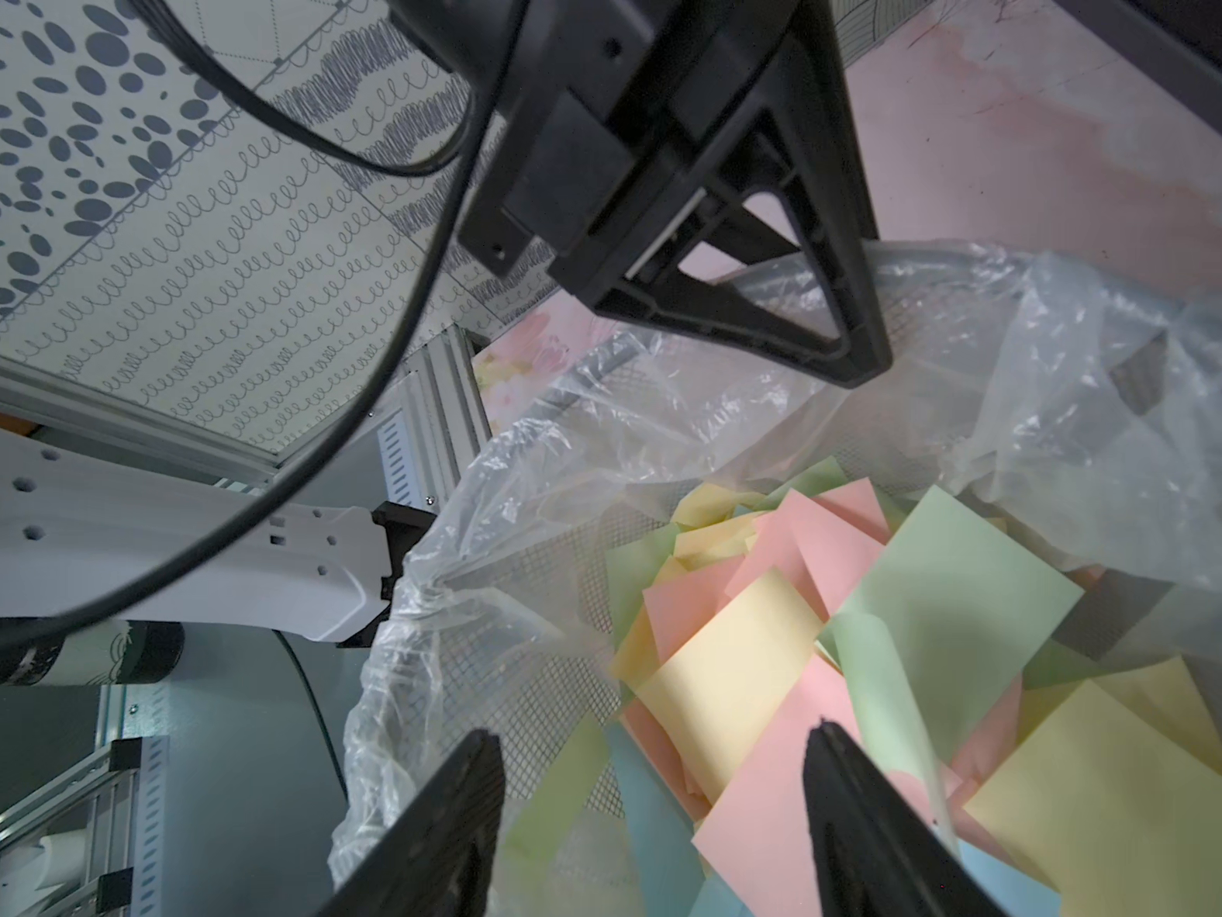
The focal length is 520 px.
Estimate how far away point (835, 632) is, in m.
0.18
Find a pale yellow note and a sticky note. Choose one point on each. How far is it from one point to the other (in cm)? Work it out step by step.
Pale yellow note: pixel (709, 545), depth ≈ 22.5 cm
Sticky note: pixel (719, 686), depth ≈ 19.4 cm
Gap across the image ≈ 4.4 cm
Depth gap = 22.5 − 19.4 = 3.1 cm
Total distance = √(gap across the image² + depth gap²) = √(4.4² + 3.1²) = 5.4 cm
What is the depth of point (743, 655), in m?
0.19
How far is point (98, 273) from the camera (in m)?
0.43
